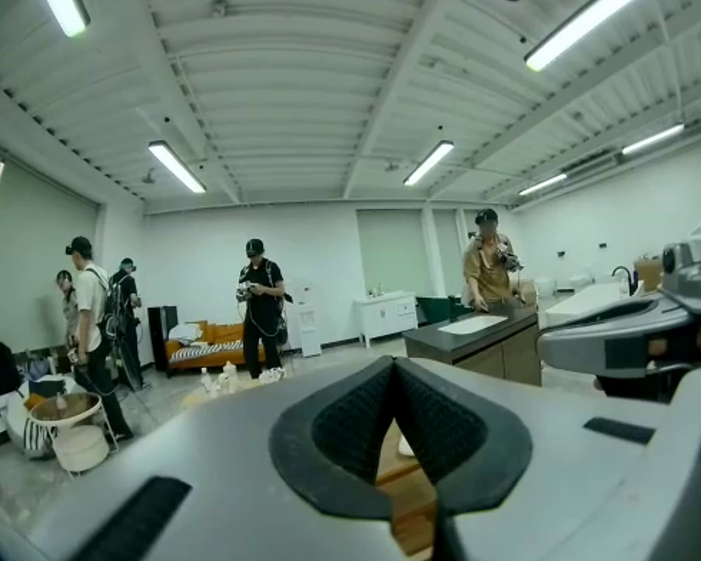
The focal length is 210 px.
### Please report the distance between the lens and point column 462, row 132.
2.17m

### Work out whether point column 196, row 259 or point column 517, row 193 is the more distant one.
point column 517, row 193

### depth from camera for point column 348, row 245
4.00m

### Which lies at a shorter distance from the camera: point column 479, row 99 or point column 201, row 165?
point column 479, row 99

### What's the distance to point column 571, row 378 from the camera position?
1.19m

